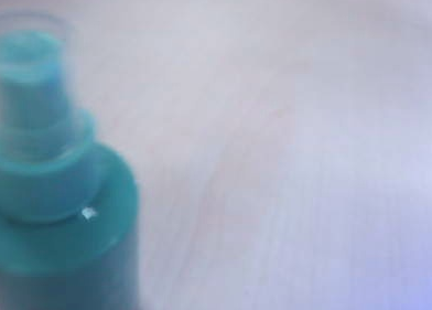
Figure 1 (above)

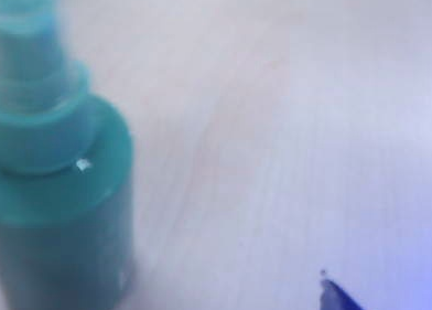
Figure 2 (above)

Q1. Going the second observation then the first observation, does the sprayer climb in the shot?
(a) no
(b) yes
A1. a

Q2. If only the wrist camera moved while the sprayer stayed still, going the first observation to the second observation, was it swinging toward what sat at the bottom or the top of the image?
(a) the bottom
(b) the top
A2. a

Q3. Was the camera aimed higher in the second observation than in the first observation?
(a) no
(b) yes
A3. a

